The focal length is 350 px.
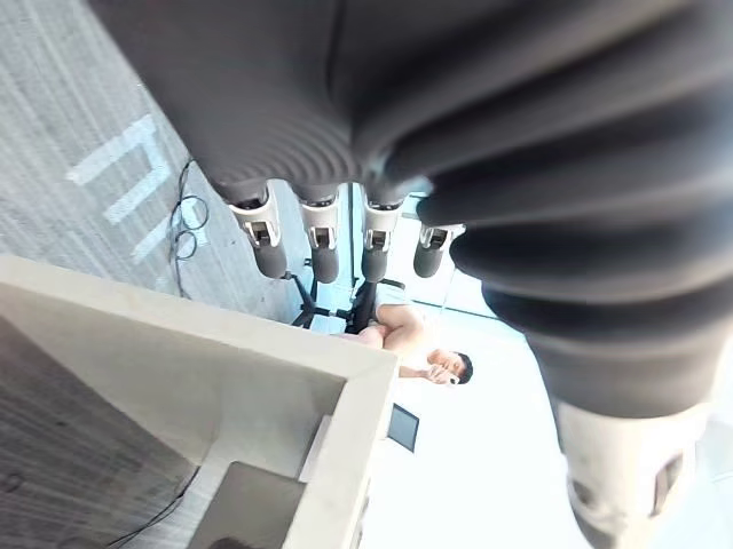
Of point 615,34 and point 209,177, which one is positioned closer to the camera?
point 615,34

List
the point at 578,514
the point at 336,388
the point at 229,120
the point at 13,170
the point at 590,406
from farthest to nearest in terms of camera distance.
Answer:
the point at 13,170
the point at 336,388
the point at 578,514
the point at 590,406
the point at 229,120

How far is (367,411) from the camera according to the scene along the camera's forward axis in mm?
177

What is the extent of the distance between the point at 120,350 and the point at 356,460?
0.226 metres

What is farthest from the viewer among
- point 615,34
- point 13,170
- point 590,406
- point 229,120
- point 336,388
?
point 13,170

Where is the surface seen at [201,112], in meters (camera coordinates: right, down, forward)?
(-0.038, -0.037, 0.075)

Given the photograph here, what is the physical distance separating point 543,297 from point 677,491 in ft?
0.388

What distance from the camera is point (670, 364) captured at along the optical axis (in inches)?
2.92

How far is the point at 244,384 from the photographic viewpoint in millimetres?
249

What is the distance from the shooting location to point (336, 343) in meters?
0.200

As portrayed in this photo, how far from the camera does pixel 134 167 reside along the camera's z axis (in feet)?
2.754

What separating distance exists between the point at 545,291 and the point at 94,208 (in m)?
0.990

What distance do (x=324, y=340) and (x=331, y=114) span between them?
15.3 cm

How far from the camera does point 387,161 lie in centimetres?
7.1

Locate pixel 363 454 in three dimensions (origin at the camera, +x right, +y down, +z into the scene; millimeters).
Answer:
(-7, 81, 164)

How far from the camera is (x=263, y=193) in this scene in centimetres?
11.1

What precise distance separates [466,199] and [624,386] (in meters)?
0.059

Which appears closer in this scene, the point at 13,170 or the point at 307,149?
the point at 307,149

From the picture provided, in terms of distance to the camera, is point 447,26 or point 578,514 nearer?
point 447,26

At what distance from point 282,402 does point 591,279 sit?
0.762ft

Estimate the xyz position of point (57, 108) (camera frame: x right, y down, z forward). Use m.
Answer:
(-0.630, -0.346, 0.670)

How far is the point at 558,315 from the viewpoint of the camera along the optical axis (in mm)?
74

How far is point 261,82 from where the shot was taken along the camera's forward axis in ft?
0.212
